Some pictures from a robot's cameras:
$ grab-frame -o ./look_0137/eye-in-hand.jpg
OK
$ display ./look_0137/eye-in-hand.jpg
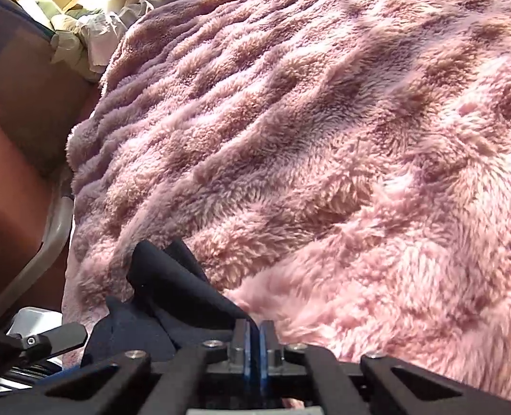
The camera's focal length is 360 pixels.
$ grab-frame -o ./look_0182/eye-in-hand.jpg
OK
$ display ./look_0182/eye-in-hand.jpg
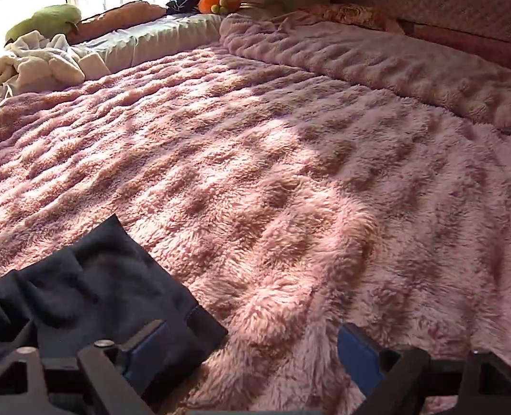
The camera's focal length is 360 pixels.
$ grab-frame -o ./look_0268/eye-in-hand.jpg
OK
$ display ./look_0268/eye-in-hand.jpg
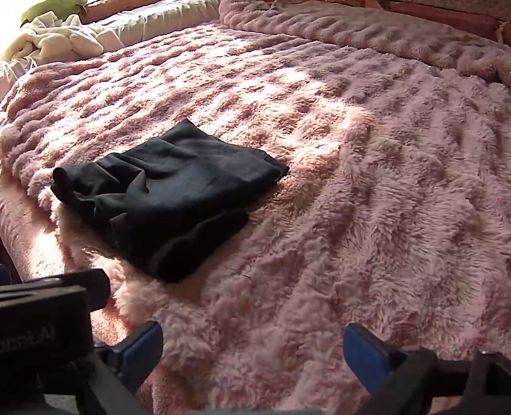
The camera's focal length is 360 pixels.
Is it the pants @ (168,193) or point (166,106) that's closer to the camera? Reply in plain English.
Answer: Of point (166,106) and the pants @ (168,193), the one nearer the lens is the pants @ (168,193).
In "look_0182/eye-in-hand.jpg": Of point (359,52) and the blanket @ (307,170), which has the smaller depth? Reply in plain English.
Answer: Of point (359,52) and the blanket @ (307,170), the camera is closer to the blanket @ (307,170).
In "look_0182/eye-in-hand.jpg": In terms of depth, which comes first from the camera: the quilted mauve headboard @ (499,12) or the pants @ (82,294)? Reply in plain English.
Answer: Of the quilted mauve headboard @ (499,12) and the pants @ (82,294), nearest the camera position is the pants.
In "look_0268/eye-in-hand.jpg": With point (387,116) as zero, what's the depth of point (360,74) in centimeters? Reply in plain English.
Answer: Seen from the camera, point (360,74) lies further off than point (387,116) by about 18.6 cm.
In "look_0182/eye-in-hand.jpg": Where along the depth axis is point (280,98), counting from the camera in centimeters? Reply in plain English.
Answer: The distance between the lens and point (280,98) is 76.8 cm.
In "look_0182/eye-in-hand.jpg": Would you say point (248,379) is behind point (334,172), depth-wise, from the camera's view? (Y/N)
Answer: N
